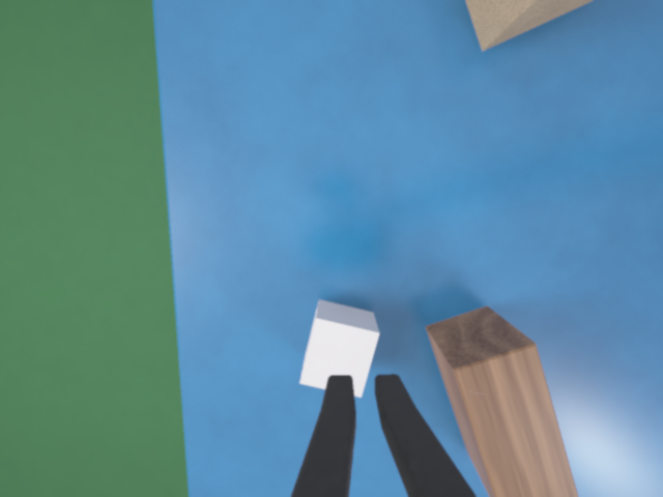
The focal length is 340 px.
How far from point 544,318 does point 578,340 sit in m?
0.027

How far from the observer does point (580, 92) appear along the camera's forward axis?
0.619 ft

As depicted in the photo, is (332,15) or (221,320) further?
(221,320)

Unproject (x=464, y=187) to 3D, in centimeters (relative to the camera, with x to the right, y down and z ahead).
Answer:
(7.9, -3.6, 19.9)

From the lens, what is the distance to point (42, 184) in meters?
0.965

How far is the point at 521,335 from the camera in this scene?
16.8 centimetres

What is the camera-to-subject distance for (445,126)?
19.3 cm

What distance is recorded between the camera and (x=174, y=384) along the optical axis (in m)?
1.068

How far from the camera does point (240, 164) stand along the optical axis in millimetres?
198

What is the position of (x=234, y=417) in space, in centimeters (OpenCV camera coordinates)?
(-6.6, 11.5, 22.7)

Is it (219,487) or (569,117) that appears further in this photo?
(219,487)

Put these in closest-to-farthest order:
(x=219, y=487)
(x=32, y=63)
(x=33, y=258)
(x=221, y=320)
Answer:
(x=221, y=320), (x=219, y=487), (x=32, y=63), (x=33, y=258)

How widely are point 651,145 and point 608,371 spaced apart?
0.141 meters

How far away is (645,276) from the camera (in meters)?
0.206

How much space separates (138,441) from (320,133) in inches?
51.59

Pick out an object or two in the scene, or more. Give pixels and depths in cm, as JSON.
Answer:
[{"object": "block", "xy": [502, 405], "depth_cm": 16.4}]

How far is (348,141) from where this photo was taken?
0.195 meters

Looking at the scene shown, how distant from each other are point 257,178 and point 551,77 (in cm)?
17.6
